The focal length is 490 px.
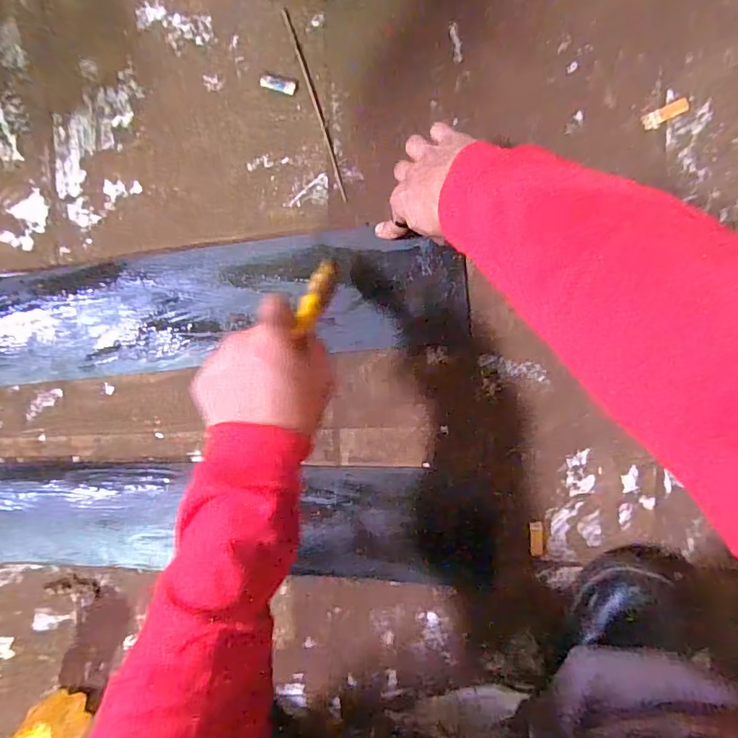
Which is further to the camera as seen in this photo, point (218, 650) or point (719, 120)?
point (719, 120)

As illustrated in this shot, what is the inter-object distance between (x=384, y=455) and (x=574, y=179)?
1.051ft

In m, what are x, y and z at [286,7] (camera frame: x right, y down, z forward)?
(-0.080, -0.351, 0.470)

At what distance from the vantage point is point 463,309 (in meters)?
0.468

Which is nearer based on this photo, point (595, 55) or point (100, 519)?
point (595, 55)

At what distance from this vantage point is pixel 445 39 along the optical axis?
454mm

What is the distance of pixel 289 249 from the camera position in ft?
1.601

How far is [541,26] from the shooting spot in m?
0.441

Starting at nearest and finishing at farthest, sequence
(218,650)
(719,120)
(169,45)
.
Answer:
(218,650), (719,120), (169,45)

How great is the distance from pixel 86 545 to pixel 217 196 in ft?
1.324

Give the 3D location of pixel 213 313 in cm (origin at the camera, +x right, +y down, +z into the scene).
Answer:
(-15.8, -5.7, 49.2)

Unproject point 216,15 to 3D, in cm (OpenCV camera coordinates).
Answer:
(-15.2, -35.2, 48.1)

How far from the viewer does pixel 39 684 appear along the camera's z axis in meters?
0.564

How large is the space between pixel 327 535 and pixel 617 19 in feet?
1.800

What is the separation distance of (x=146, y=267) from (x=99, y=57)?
222 millimetres

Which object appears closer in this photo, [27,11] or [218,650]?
[218,650]

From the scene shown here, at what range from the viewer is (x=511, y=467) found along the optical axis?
475 millimetres

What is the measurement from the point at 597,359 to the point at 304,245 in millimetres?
324

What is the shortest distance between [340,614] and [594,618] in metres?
0.243

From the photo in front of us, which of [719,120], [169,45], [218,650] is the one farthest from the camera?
[169,45]

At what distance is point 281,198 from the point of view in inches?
19.20

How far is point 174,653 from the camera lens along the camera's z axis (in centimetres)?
25.1

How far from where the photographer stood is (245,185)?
49.2 centimetres
